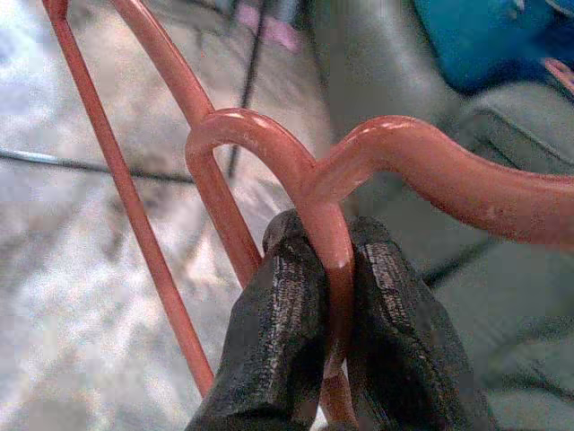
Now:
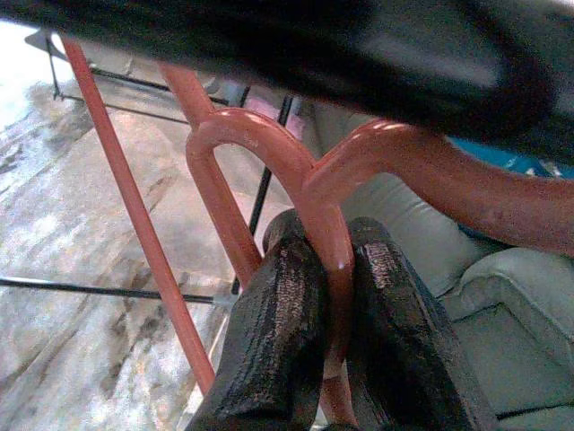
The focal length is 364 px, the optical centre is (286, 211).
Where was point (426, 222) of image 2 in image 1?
[413, 82]
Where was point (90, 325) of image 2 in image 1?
[90, 201]
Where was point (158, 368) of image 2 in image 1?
[159, 241]
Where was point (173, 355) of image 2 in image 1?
[174, 231]
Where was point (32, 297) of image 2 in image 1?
[34, 175]
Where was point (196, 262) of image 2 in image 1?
hidden
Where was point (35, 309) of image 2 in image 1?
[38, 185]
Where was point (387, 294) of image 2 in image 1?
on the gripper
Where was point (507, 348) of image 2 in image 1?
hidden
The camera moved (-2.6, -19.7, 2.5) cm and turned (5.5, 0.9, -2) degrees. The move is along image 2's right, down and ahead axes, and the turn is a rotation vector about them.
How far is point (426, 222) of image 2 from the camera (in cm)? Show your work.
Same point in image 1: (413, 82)
Lens distortion: small
Corrected for the turn = (413, 82) rotated by (-5.5, -0.9, 2) degrees = (407, 125)
Shift in y = 125 - 222 = -97 px
Pixels from centre = 125 - 211 = -86 px
Depth = (focal length × move down - pixels from centre × move ahead) / shift = (364 × (-19.7) - (-86) × 2.5) / (-97) = (-7170.8 - (-215)) / (-97) = -6955.8 / (-97) = 71.7 cm
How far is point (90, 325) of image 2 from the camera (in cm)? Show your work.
Same point in image 1: (90, 201)
Lens distortion: small
Corrected for the turn = (90, 201) rotated by (-5.5, -0.9, 2) degrees = (82, 229)
Shift in y = 229 - 325 = -96 px
Pixels from centre = 229 - 211 = 18 px
Depth = (focal length × move down - pixels from centre × move ahead) / shift = (364 × (-19.7) - 18 × 2.5) / (-96) = (-7170.8 - 45) / (-96) = -7215.8 / (-96) = 75.2 cm
